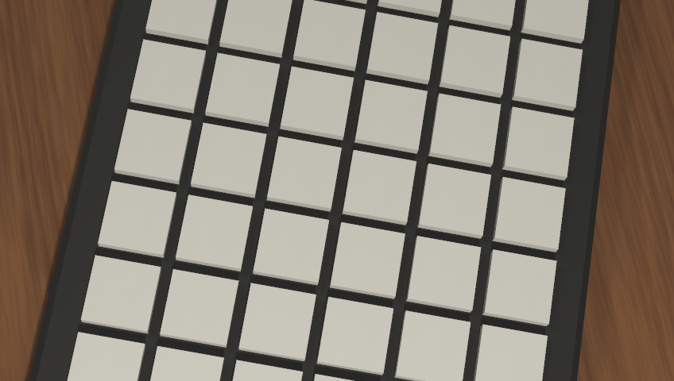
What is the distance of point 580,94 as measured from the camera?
0.360 metres

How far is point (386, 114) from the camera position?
1.154ft

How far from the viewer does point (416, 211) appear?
0.348 m

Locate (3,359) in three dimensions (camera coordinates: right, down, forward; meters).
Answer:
(-0.082, 0.042, 0.344)

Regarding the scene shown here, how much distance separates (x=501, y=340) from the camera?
33.8 cm

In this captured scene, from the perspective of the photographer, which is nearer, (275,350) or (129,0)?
(275,350)

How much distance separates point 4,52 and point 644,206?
173 millimetres

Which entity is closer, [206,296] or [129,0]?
[206,296]

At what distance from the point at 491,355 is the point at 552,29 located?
0.286 feet

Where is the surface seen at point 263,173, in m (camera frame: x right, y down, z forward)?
(-0.018, -0.004, 0.348)

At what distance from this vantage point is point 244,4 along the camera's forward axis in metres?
0.357

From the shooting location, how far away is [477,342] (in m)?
0.340

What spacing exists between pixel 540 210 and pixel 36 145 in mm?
130

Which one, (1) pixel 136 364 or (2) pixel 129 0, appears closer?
(1) pixel 136 364

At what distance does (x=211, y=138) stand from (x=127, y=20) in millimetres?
39

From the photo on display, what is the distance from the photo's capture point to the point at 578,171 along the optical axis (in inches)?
13.96

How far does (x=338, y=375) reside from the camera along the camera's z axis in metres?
0.335

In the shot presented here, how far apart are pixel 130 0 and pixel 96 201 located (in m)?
0.054

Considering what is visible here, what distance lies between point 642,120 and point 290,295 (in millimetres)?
110

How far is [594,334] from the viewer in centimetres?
35.7

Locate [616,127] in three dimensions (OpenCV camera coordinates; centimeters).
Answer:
(7.5, -1.7, 37.4)
